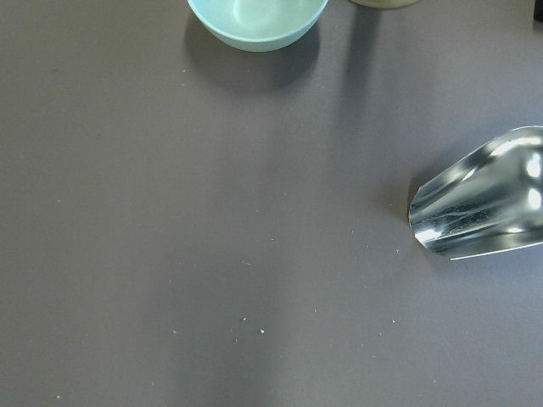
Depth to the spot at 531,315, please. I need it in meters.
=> I'd estimate 0.35m.
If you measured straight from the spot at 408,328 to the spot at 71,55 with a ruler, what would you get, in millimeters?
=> About 419mm, straight-line.
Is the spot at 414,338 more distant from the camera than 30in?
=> No.
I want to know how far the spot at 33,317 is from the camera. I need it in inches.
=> Maybe 14in.
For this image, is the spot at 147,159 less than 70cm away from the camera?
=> Yes.
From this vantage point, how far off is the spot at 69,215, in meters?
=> Roughly 0.37m from the viewpoint.
